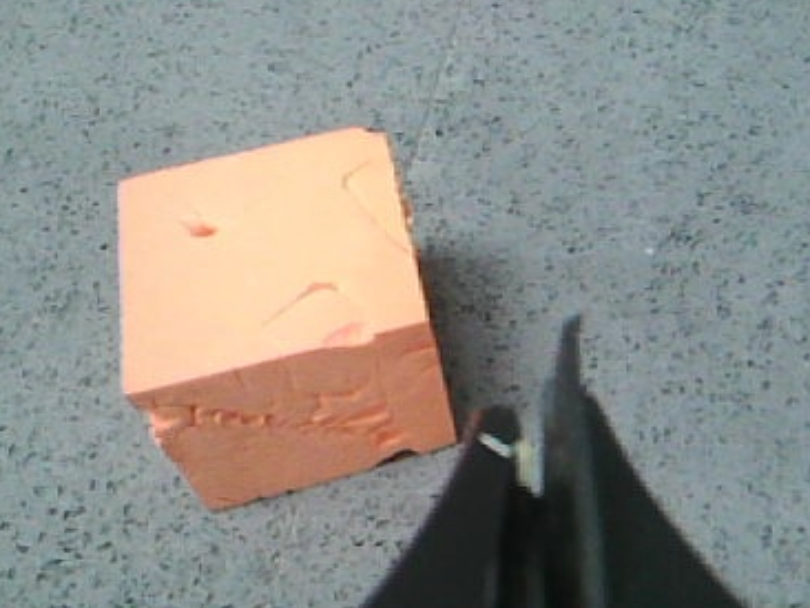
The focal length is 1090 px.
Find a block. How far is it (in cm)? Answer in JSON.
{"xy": [284, 370], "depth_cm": 22.9}
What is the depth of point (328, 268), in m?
0.238
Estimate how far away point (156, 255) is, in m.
0.242
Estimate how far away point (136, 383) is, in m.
0.222
